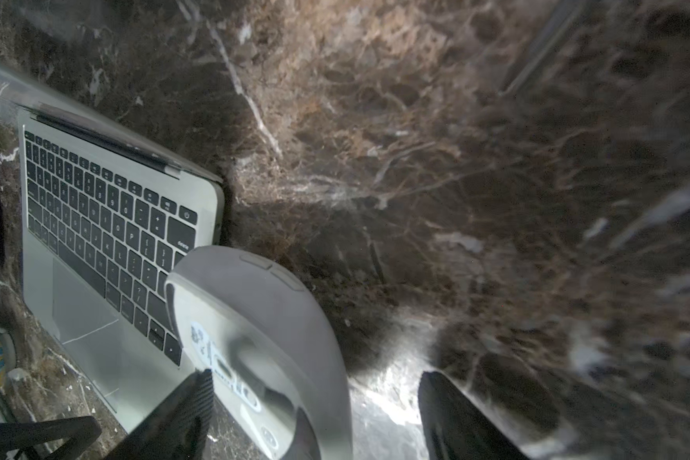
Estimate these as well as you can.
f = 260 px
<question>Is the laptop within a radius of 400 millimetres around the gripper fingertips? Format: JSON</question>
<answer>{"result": true}</answer>
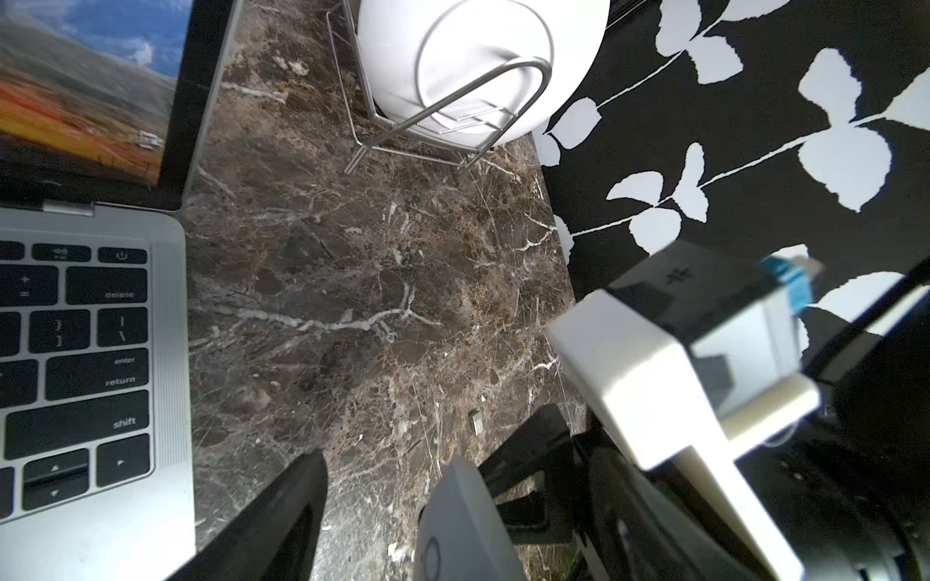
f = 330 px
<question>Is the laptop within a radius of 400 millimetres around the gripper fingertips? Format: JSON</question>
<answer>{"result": true}</answer>
